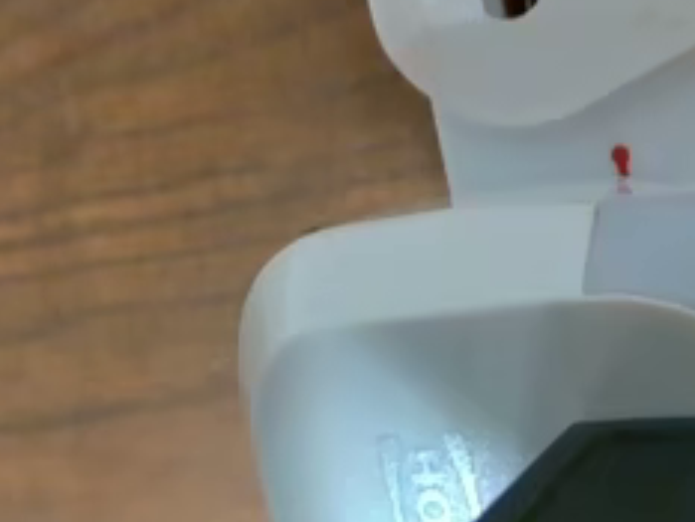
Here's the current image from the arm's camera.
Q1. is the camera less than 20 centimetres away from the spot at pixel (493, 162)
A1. Yes

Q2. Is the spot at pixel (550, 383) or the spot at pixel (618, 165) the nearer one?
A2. The spot at pixel (550, 383)

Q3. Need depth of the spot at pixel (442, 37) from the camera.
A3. Approximately 10.3 centimetres

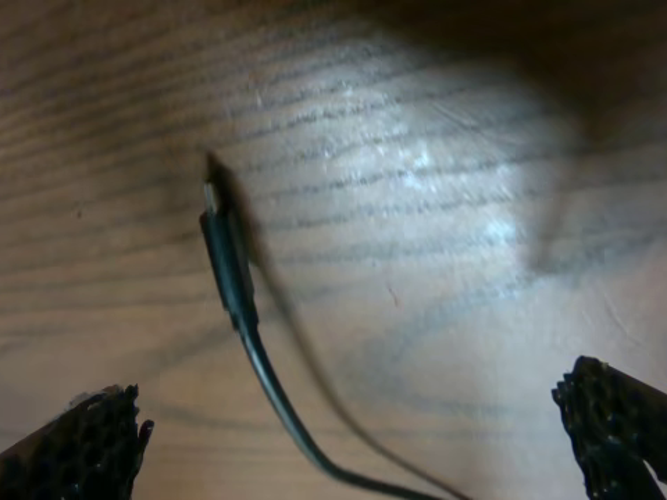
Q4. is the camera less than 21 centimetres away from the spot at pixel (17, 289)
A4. Yes

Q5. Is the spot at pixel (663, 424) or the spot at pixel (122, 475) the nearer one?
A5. The spot at pixel (663, 424)

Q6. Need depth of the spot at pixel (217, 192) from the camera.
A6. Approximately 10.3 centimetres

